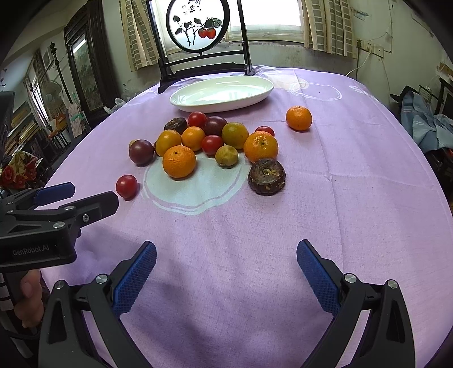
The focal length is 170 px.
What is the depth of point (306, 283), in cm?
11.9
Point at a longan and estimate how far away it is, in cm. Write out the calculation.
Pixel: (226, 156)
Opposite edges: (216, 153), (238, 160)
Apparent size = √((238 - 216)² + (160 - 153)²) = 23 px
Physical size ≈ 3.0 cm
Depth = focal length × physical size / apparent size = 170 × 3.0 / 23 = 22.2 cm
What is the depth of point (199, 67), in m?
0.536
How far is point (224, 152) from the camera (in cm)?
21.1
